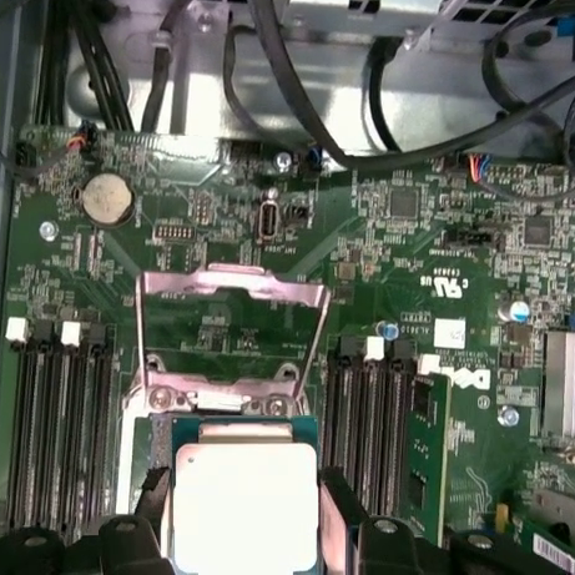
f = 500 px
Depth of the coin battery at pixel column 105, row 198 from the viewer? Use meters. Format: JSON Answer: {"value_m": 0.201}
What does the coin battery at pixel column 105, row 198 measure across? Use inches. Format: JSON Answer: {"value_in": 0.8}
